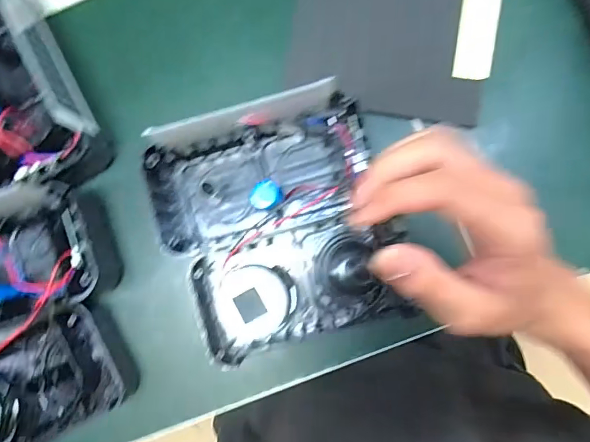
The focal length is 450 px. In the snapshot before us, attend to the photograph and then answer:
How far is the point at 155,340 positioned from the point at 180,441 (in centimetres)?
89.5

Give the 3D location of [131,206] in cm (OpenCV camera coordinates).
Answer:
(-14.9, -1.3, 40.9)

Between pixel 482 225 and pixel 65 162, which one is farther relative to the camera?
pixel 65 162

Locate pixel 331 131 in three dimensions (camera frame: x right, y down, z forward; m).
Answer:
(0.031, -0.076, 0.385)

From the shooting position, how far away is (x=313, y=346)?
15.39 inches

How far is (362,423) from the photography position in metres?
0.366

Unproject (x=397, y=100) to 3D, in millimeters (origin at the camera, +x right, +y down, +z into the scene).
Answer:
(90, -106, 399)

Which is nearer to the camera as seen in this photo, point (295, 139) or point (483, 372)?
point (295, 139)

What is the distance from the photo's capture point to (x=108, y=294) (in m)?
0.398

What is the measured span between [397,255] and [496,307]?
6.2 cm

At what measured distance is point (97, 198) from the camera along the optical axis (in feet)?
1.324

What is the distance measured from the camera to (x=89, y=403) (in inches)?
15.23

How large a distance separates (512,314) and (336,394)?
239 millimetres

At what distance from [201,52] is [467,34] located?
0.768ft

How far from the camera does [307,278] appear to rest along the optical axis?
0.393m

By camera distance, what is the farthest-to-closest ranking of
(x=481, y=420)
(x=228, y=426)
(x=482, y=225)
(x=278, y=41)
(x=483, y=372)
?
(x=228, y=426)
(x=483, y=372)
(x=278, y=41)
(x=481, y=420)
(x=482, y=225)

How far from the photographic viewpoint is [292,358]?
392 millimetres

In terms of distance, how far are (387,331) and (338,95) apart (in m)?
0.199

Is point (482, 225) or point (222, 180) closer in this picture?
point (482, 225)

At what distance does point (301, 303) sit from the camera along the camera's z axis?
15.32 inches

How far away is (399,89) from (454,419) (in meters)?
0.277

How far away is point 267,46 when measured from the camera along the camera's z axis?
39.9 centimetres

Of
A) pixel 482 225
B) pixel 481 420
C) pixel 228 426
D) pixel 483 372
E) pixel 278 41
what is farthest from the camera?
pixel 228 426
